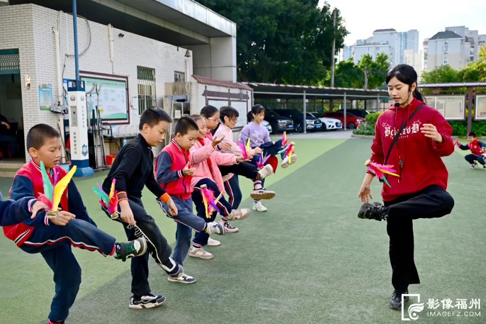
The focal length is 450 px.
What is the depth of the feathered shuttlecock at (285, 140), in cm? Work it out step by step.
Edge pixels: (285, 131), (284, 146)
Real span ≈ 22.9 cm
Apparent span = √((285 − 284)² + (146 − 131)²) = 15 px
Depth = focal length × real span / apparent span = 450 × 22.9 / 15 = 687.0 cm
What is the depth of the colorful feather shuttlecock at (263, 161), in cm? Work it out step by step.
Edge pixels: (263, 152), (257, 167)
Real span ≈ 23.1 cm
Apparent span = √((263 − 257)² + (167 − 152)²) = 16 px
Depth = focal length × real span / apparent span = 450 × 23.1 / 16 = 649.7 cm
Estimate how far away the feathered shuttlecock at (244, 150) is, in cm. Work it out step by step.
Edge pixels: (247, 139), (248, 158)
Real span ≈ 24.9 cm
Apparent span = √((248 − 247)² + (158 − 139)²) = 19 px
Depth = focal length × real span / apparent span = 450 × 24.9 / 19 = 589.7 cm
